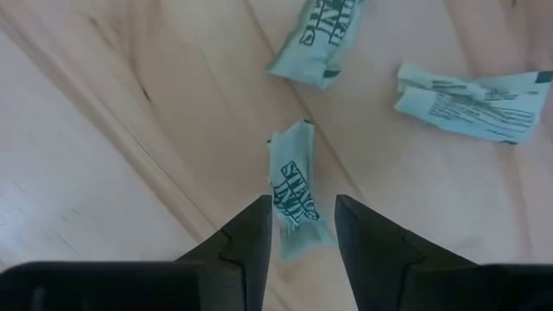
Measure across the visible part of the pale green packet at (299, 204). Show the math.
True size ≈ 5.1 cm
Edge pixels: (286, 131), (308, 250)
Apparent size = √((308 − 286)² + (250 − 131)²) = 121 px
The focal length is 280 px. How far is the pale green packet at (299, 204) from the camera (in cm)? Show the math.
Depth = focal length × true size ÷ apparent size = 280 × 5.1 ÷ 121 = 11.8 cm
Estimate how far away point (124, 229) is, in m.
0.122
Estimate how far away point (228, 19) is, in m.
0.098
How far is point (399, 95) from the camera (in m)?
0.107
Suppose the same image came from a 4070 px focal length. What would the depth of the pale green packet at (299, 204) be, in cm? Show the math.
Depth = focal length × true size ÷ apparent size = 4070 × 5.1 ÷ 121 = 171.5 cm
